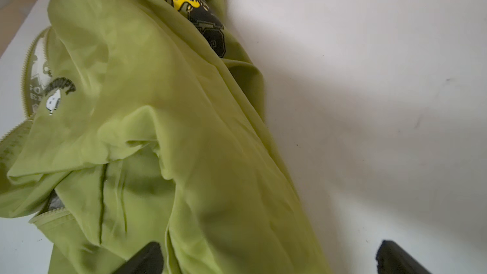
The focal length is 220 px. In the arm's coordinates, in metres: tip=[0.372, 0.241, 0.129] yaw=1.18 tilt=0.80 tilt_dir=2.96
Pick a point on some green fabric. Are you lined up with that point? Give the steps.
Green fabric: at (134, 42)
Going straight down, the gripper lands at: (296, 228)
Error right in the image ≈ -0.110 m
Error up in the image ≈ 0.134 m
Image right, in the arm's axes = (cos(yaw), sin(yaw)) = (cos(1.18), sin(1.18)) = (0.381, 0.925)
Image up, in the arm's axes = (-sin(yaw), cos(yaw)) = (-0.925, 0.381)
Move = error right · image right + error up · image up = -0.110 · (0.381, 0.925) + 0.134 · (-0.925, 0.381) = (-0.166, -0.051) m
New position = tip + move = (0.372, 0.241) + (-0.166, -0.051) = (0.206, 0.190) m
Distance to move = √((-0.166)² + (-0.051)²) = 0.174 m
Lined up (within 0.02 m)? 0.174 ≥ 0.02, so no
